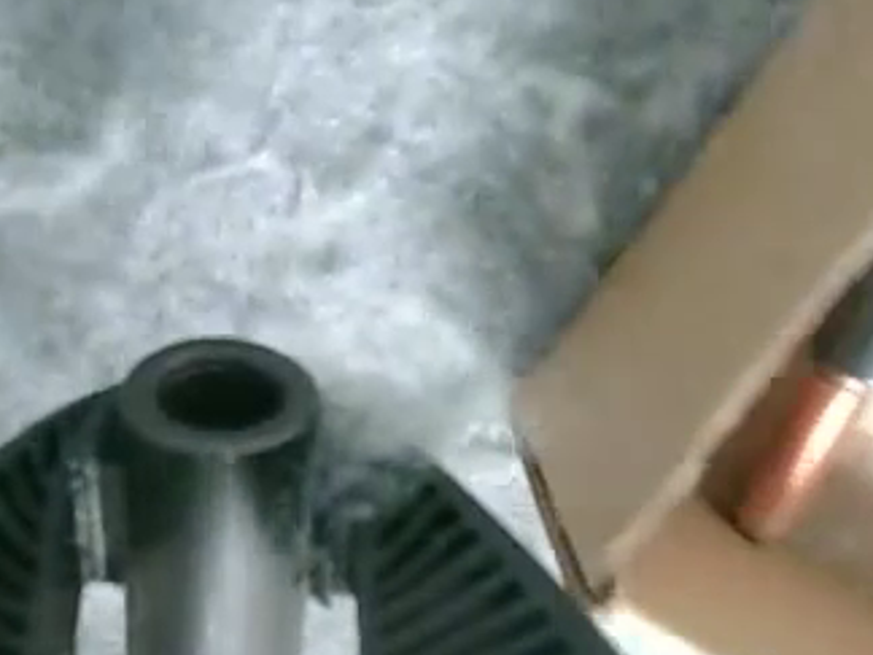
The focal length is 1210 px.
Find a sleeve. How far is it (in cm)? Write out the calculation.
Position in the image: (208, 540)
Opposite edges: (111, 528), (307, 538)
Apparent size = √((307 - 111)² + (538 - 528)²) = 196 px
Physical size ≈ 1.9 cm
Depth = focal length × physical size / apparent size = 1210 × 1.9 / 196 = 11.7 cm
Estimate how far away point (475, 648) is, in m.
0.09
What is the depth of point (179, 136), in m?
0.17
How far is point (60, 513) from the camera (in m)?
0.11
